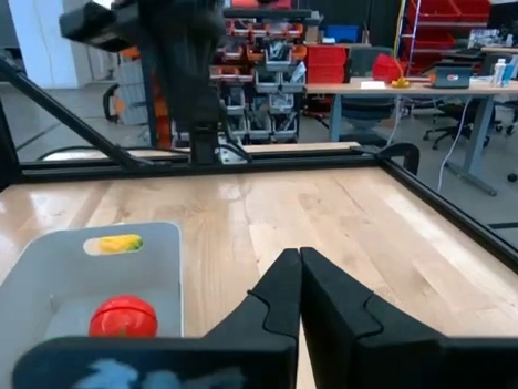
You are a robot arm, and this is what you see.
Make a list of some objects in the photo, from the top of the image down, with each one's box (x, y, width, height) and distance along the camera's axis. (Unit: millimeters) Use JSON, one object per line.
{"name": "red storage bin", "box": [403, 30, 52, 21], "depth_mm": 3839}
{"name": "red storage bin", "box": [308, 45, 38, 24], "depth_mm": 2342}
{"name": "blue office chair", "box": [340, 47, 54, 98], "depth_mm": 2766}
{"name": "red storage bin", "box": [402, 53, 41, 22], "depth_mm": 3828}
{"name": "red storage bin", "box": [372, 54, 34, 29], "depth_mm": 2466}
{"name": "white bottle", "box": [490, 59, 16, 27], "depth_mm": 2447}
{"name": "red storage bin", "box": [307, 65, 38, 19], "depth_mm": 2327}
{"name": "yellow toy", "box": [99, 234, 44, 20], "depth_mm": 368}
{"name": "red ball", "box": [89, 295, 69, 43], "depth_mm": 284}

